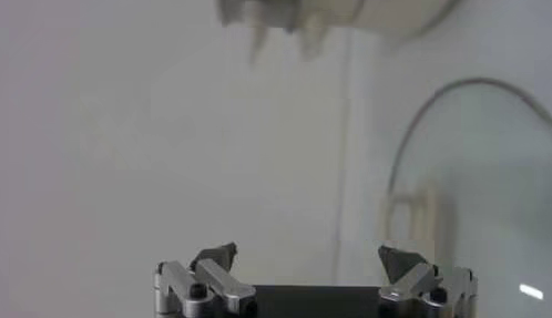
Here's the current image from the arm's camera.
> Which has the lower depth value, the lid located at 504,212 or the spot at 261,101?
the lid located at 504,212
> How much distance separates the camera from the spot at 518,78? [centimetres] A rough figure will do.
around 25 centimeters
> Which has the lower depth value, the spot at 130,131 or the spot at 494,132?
the spot at 494,132
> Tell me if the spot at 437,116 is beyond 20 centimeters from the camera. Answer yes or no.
yes
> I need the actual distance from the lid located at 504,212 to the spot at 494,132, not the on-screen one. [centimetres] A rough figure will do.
around 6 centimeters
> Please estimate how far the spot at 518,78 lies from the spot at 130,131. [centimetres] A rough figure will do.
around 61 centimeters
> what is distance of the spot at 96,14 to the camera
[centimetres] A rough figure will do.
around 67 centimeters
